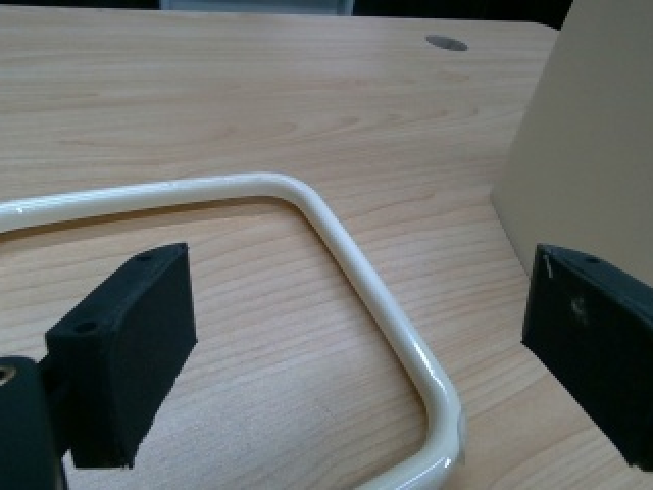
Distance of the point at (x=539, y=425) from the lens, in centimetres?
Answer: 16.2 centimetres
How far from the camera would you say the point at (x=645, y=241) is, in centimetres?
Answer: 16.3 centimetres
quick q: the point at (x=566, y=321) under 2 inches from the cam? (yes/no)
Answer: No
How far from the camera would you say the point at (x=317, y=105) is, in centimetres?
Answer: 32.7 centimetres
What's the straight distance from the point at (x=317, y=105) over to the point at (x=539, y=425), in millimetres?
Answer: 251 millimetres
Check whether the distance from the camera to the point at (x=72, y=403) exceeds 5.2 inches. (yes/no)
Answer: No
